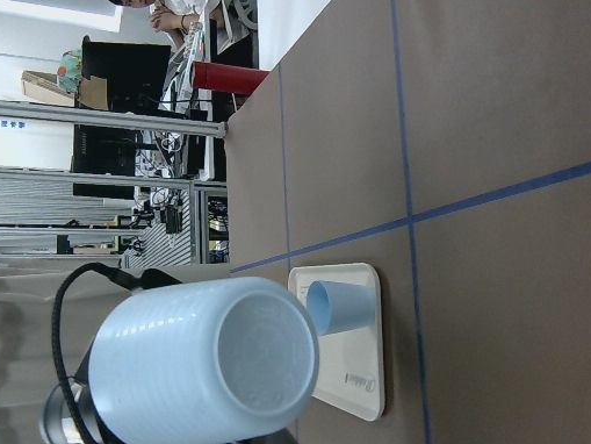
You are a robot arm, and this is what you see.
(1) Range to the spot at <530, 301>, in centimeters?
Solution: In camera coordinates, the spot at <530, 301> has a depth of 51.0 centimeters.
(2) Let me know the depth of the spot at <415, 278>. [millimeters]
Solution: The distance between the lens and the spot at <415, 278> is 673 millimeters.
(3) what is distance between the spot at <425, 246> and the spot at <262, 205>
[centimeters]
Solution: Measured in 3D, the distance from the spot at <425, 246> to the spot at <262, 205> is 58.5 centimeters.
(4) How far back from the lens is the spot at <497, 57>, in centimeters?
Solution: The distance between the lens and the spot at <497, 57> is 55.7 centimeters.
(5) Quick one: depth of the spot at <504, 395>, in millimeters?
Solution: Seen from the camera, the spot at <504, 395> lies at a depth of 534 millimeters.
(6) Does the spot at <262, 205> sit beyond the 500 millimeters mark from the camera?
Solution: Yes.
